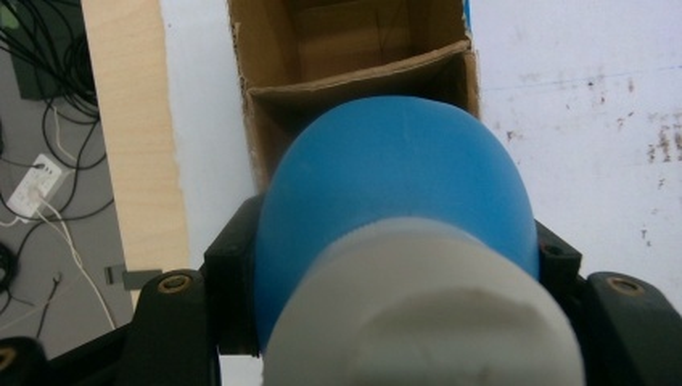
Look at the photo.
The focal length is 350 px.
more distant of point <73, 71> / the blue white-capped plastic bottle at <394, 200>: point <73, 71>
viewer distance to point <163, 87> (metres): 0.340
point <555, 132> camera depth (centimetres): 29.8
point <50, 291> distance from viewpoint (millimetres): 1128
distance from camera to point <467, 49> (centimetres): 14.2
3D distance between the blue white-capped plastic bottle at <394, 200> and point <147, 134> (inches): 13.5
